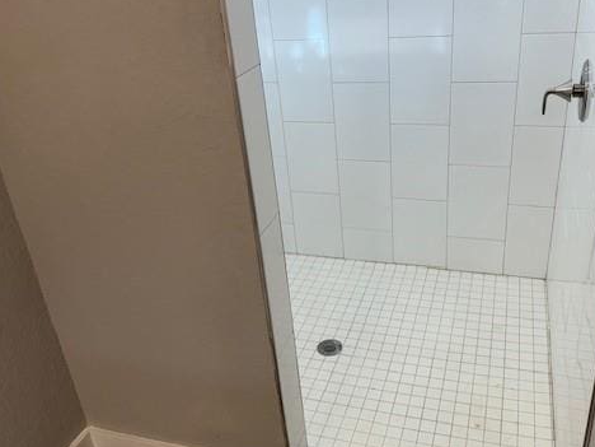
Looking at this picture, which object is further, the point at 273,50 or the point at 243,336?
the point at 273,50

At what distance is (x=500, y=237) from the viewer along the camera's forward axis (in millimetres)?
2408

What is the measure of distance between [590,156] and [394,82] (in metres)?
0.99

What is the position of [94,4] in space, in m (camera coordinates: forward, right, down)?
(1.10, -0.38, -0.42)

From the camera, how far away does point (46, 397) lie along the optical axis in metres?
1.59

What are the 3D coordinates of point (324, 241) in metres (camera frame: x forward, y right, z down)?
(2.74, 0.13, 0.09)

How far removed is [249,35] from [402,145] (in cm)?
133

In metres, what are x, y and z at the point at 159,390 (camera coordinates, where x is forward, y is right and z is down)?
(1.58, -0.37, 0.45)

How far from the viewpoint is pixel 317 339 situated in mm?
2227

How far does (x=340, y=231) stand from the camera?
2.68m

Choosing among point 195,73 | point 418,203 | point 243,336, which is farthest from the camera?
point 418,203

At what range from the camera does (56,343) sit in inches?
63.4

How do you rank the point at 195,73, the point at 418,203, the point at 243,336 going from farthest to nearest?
the point at 418,203 → the point at 243,336 → the point at 195,73

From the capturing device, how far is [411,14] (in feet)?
6.93

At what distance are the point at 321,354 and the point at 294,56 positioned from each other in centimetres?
120

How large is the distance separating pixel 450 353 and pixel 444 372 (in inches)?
4.4

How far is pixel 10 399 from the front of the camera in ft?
4.84

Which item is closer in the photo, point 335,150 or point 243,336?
point 243,336

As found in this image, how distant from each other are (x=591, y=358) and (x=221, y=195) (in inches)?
32.9

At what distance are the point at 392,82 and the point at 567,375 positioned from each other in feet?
4.15

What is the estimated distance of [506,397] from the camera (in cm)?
184

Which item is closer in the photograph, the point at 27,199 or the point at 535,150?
the point at 27,199

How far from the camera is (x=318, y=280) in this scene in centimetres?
261
